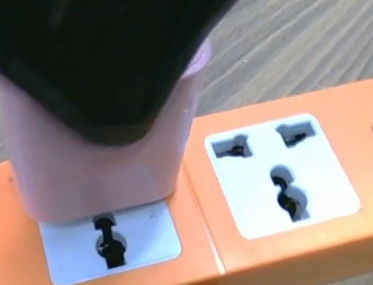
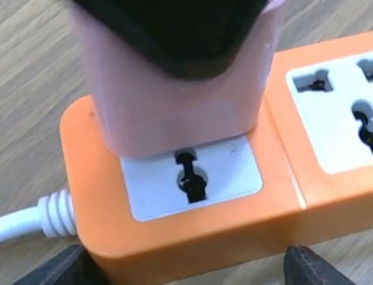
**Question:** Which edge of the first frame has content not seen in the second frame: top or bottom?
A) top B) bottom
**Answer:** A

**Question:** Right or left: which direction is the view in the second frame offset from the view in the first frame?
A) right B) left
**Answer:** B

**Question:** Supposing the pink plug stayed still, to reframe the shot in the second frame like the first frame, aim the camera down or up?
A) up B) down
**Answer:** A

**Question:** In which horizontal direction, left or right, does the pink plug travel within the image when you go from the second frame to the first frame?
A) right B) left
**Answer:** B

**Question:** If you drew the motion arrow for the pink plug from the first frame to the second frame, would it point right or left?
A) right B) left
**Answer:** A

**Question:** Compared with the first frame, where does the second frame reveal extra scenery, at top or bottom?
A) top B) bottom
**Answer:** B

